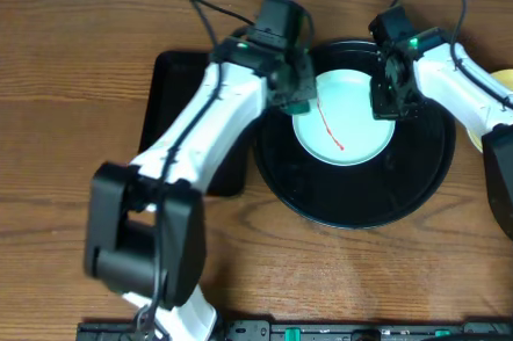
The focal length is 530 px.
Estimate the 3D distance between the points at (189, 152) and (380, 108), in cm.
42.8
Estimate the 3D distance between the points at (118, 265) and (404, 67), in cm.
41.5
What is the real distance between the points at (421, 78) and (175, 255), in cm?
36.6
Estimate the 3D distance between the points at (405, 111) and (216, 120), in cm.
40.5
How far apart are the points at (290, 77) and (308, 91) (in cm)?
5.6
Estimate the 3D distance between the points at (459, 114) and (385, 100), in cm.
25.4
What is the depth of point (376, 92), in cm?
86.1
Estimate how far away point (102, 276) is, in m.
0.477
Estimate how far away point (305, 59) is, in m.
0.780
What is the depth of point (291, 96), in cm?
78.3
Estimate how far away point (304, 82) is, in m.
0.780
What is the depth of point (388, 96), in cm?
84.1
